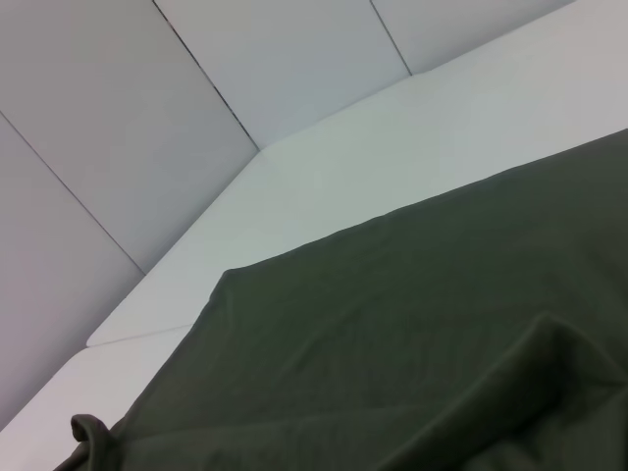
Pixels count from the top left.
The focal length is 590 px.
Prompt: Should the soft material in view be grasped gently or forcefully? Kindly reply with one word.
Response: Gently

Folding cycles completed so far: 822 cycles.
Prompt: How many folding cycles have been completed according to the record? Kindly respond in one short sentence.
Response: The record states that 822 folding cycles have been completed.

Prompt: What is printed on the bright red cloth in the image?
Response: The cloth is dark green rather than bright red, and no print is visible on it.

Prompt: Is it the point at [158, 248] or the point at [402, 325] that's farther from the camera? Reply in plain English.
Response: Farther: the point at [158, 248]

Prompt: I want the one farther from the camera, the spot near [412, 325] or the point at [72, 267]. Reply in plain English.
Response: The point at [72, 267] sits farther back.

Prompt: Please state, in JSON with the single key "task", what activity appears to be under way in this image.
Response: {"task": "handling or spreading out a piece of fabric"}

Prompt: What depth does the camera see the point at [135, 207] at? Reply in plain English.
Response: It's 109.1 cm away.

